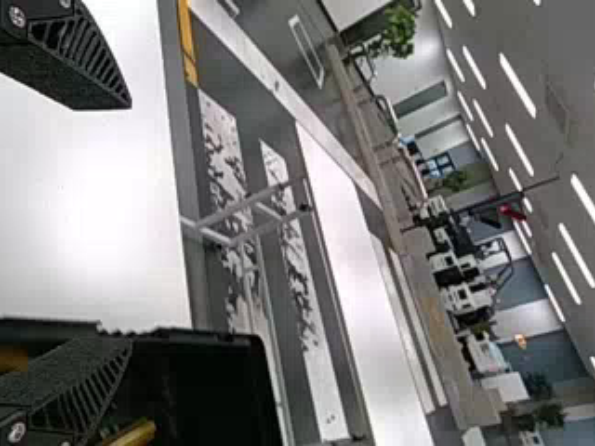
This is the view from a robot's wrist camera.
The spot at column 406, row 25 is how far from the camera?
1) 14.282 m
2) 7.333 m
2
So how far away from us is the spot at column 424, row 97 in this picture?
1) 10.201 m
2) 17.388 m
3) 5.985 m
1
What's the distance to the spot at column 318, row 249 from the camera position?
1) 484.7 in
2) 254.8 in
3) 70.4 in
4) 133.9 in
4
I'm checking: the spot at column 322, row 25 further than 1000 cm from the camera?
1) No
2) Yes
1
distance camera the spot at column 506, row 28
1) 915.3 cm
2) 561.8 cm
2
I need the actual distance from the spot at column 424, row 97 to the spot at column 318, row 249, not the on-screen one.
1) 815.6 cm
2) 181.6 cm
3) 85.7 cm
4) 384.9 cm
1
